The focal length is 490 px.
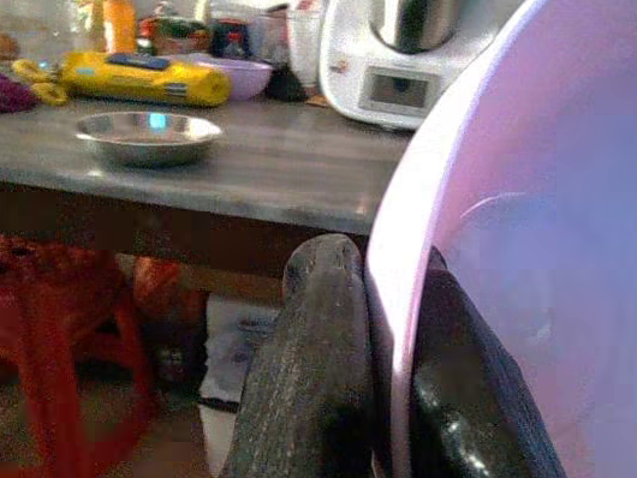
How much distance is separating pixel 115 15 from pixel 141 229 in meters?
0.594

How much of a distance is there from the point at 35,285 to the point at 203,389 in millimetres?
326

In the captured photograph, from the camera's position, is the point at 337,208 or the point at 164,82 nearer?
the point at 337,208

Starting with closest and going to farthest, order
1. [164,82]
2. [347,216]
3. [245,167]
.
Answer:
[347,216] → [245,167] → [164,82]

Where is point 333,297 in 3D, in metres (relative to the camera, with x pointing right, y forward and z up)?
(0.002, 0.070, -0.008)

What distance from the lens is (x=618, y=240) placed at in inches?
5.05

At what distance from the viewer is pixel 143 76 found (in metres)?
0.768

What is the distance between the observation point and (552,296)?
12.5 cm

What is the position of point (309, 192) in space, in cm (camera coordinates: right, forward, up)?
(-0.9, 46.9, 4.5)

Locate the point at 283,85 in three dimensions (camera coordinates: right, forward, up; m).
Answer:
(-0.070, 0.945, 0.299)

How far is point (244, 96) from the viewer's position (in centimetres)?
89.5

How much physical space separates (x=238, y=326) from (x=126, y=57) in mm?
544

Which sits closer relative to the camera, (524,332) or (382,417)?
(382,417)

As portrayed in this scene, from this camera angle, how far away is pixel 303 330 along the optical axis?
0.065m

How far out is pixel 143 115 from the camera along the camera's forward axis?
0.588 m

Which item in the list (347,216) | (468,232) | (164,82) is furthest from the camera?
(164,82)

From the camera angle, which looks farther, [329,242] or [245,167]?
[245,167]

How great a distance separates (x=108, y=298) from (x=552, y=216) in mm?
864

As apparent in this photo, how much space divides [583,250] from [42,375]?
0.859 metres

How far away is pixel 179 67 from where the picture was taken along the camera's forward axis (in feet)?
2.568

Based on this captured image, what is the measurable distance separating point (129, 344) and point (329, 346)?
1.014m

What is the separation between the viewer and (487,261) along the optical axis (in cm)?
11.9

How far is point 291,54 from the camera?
38.22 inches
